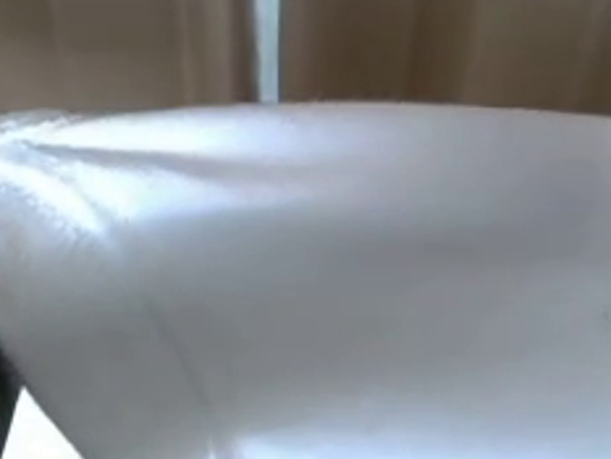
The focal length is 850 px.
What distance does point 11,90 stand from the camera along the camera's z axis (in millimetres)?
972

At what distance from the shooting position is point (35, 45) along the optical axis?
0.90m

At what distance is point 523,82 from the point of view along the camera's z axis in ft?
2.31

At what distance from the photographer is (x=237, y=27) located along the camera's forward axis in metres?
0.78

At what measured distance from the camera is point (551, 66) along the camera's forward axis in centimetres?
68.3
